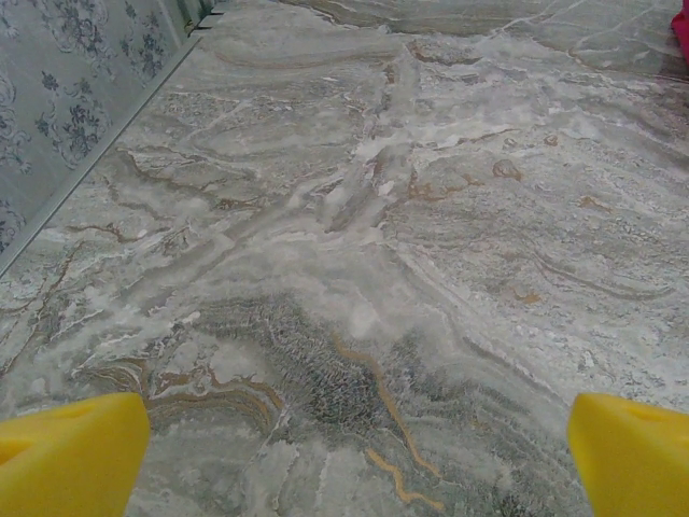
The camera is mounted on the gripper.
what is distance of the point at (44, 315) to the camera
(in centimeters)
Depth: 18.8 cm.
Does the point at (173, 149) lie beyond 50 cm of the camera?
Nope.
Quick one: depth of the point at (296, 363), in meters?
0.160 m, roughly.
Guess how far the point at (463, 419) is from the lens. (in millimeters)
Looks like 141 mm.
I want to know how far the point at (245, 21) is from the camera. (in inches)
The point at (245, 21) sits about 13.9 in away.
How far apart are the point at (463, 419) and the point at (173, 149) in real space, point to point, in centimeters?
My estimate is 21.8 cm.
